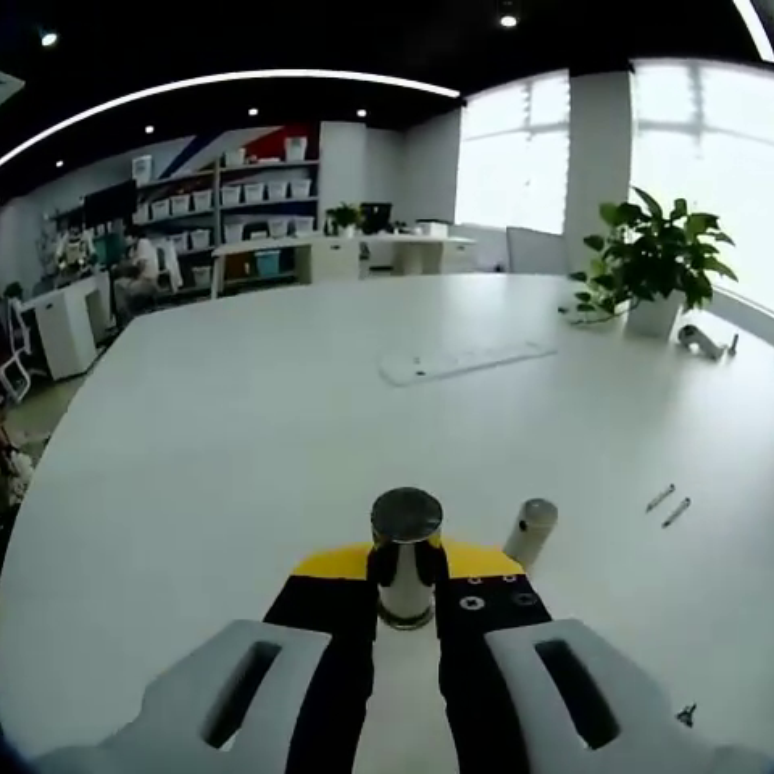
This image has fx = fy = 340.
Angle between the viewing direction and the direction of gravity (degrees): 61 degrees
